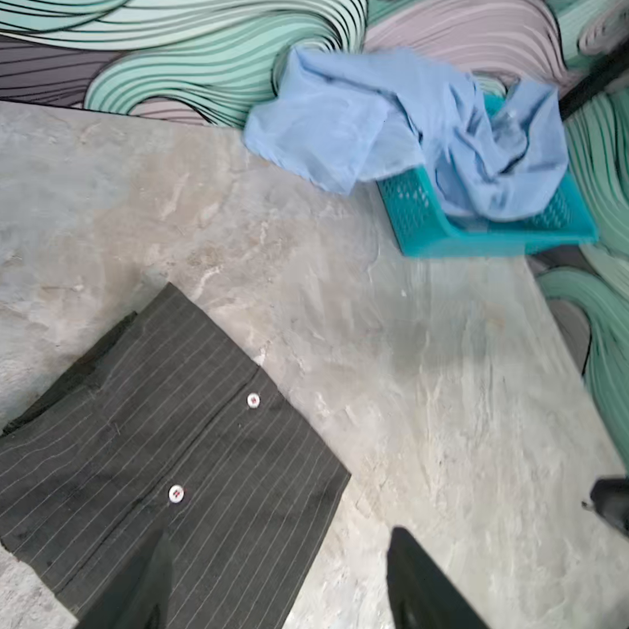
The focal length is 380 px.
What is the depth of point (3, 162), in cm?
39.2
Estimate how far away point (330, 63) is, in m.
0.464
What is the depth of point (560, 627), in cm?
43.6
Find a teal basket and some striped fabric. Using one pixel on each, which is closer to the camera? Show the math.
Teal basket: at (429, 236), depth ≈ 51.1 cm
Striped fabric: at (155, 424), depth ≈ 34.4 cm
Depths: 34.4 < 51.1
Answer: striped fabric
